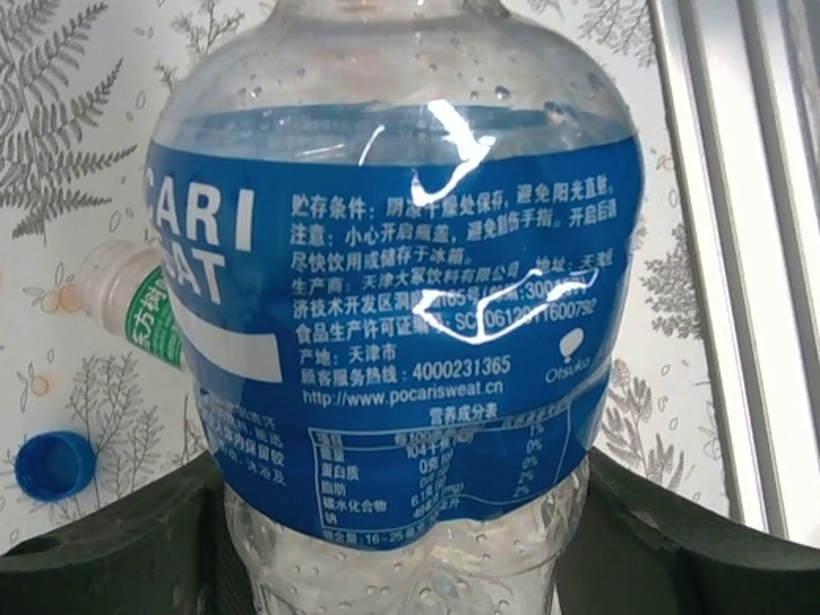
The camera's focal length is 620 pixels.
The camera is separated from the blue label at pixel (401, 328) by 6.0cm.
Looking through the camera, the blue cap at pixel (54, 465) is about 27.8cm away.
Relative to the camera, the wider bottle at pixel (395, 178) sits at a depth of 5.6cm.
